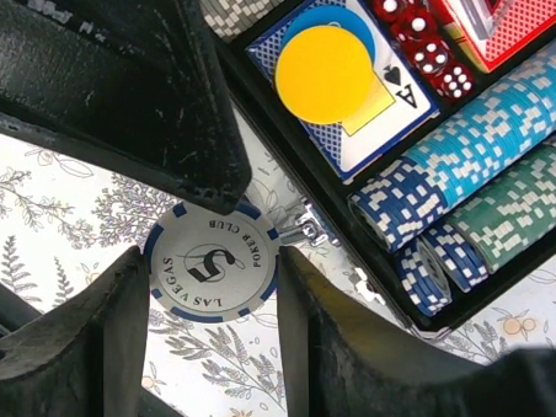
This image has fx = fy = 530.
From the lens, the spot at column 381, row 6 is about 28.7 cm away.
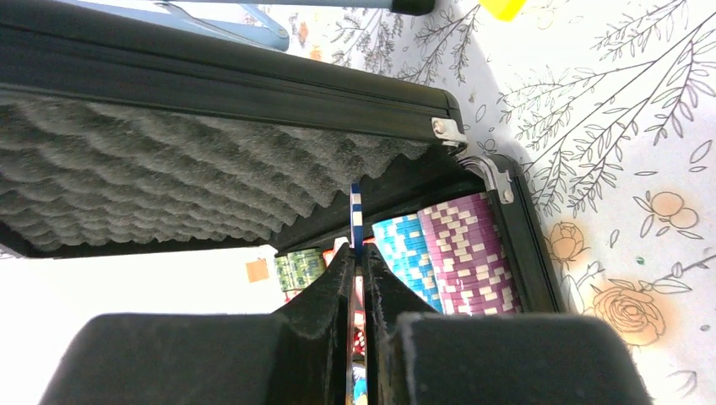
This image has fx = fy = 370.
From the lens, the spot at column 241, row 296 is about 67.5 cm away.
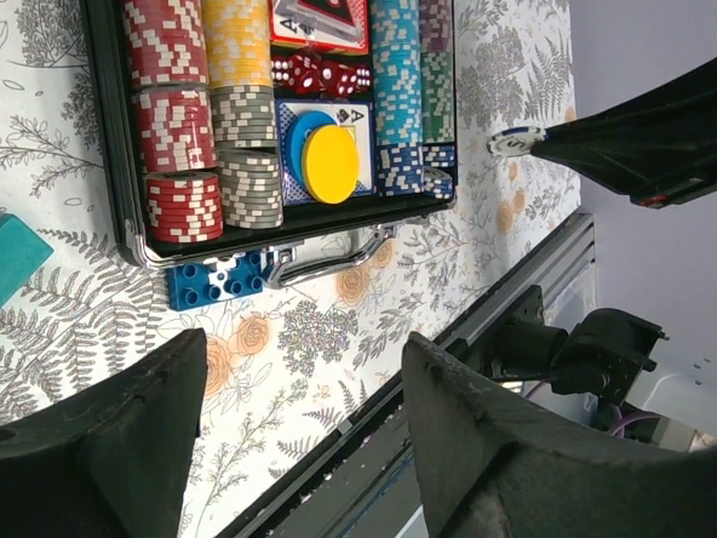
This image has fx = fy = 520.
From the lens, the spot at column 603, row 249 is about 83.5 cm away.
